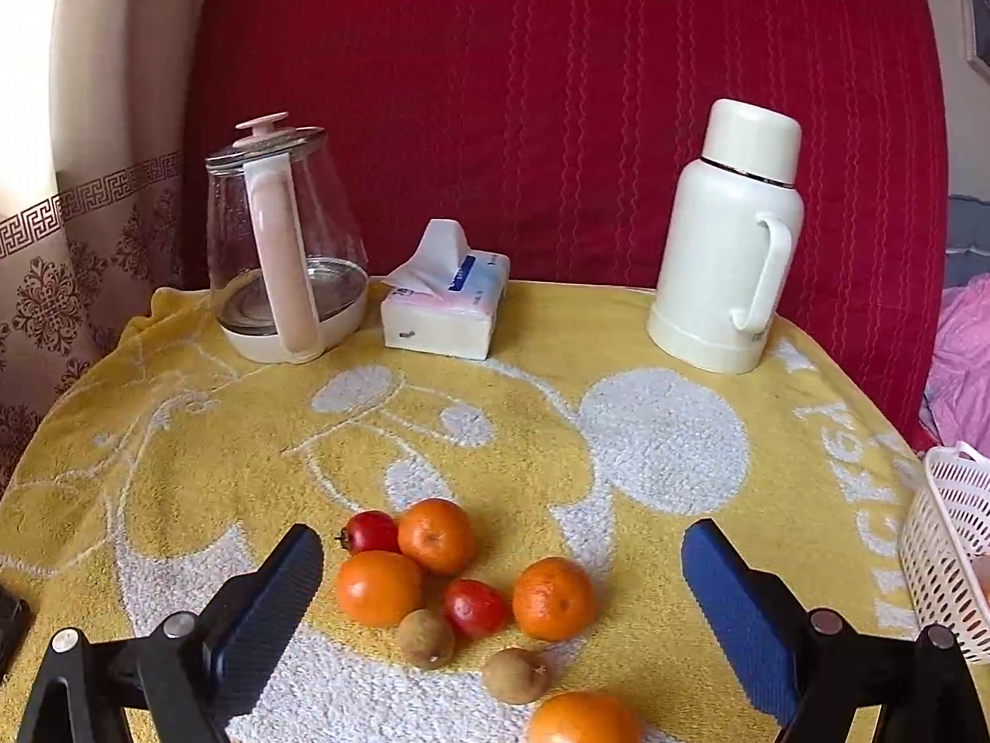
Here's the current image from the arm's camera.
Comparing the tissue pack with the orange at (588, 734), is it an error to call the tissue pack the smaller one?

yes

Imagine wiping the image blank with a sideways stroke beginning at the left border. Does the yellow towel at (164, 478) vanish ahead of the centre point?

yes

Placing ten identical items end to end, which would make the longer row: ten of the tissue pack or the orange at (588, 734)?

the tissue pack

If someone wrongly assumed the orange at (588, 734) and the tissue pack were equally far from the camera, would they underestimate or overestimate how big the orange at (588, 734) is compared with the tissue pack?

overestimate

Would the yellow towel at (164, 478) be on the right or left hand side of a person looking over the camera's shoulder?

left

